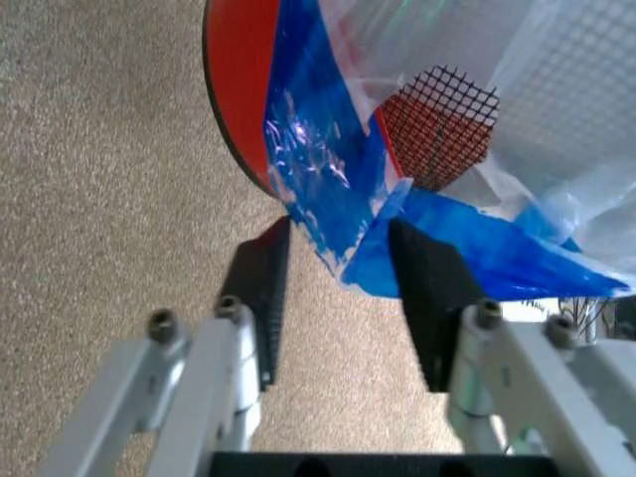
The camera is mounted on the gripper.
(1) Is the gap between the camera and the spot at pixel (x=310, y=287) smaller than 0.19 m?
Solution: No.
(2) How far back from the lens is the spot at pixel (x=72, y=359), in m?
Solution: 0.264 m.
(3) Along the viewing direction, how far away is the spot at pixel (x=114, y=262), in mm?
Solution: 289 mm.
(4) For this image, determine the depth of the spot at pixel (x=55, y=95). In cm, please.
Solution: 26.8 cm.
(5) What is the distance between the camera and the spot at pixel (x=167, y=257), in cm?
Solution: 32.1 cm.
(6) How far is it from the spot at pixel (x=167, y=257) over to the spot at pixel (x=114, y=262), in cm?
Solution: 4.6 cm.
